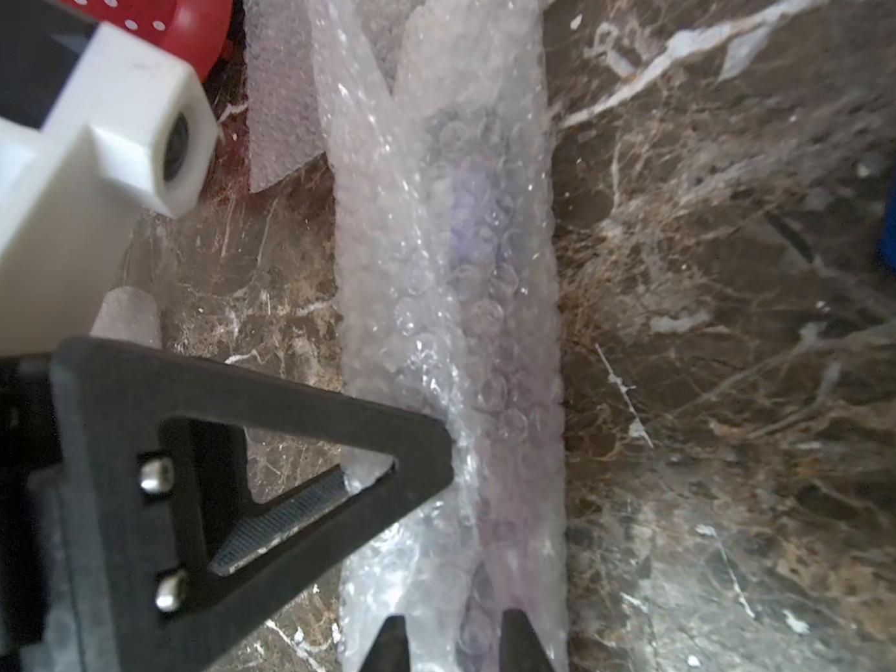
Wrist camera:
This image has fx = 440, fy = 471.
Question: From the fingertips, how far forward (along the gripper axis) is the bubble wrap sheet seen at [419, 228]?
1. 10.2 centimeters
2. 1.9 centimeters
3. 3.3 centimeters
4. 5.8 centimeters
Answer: 4. 5.8 centimeters

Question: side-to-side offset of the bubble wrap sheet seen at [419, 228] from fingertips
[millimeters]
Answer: Left 10 millimeters.

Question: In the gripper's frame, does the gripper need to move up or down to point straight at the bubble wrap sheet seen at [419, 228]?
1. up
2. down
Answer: 1. up

